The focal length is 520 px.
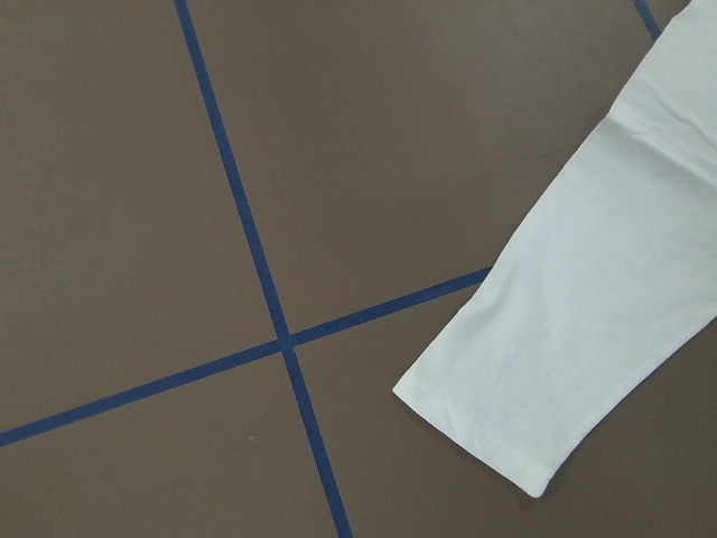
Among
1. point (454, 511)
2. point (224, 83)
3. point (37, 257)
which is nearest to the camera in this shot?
point (454, 511)

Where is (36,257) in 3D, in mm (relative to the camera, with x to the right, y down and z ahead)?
(-263, -12, 424)

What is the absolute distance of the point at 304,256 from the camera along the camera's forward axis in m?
0.426

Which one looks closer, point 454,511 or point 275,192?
point 454,511

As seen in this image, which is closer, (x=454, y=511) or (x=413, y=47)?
(x=454, y=511)

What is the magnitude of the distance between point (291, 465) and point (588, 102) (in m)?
0.392

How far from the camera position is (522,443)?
393 millimetres

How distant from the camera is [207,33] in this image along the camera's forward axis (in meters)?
0.468

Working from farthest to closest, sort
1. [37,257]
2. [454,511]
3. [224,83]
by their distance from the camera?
[224,83]
[37,257]
[454,511]

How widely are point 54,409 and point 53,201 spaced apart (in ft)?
0.557

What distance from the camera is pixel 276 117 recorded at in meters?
0.451

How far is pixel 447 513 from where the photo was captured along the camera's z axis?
38.5 centimetres

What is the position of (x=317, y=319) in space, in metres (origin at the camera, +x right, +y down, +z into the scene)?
(-0.033, 0.038, 0.415)

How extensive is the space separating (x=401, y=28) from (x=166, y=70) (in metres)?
0.213

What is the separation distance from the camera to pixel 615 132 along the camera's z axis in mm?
449

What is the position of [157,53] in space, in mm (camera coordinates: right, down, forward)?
(-180, -195, 464)

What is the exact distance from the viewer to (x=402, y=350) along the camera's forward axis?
1.346 ft

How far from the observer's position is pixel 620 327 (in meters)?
0.414

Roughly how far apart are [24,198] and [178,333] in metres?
0.177

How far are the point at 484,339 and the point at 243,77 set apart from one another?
304 mm

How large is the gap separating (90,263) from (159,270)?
0.187 ft

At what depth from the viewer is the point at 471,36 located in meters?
0.469

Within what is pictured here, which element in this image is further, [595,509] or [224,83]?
[224,83]
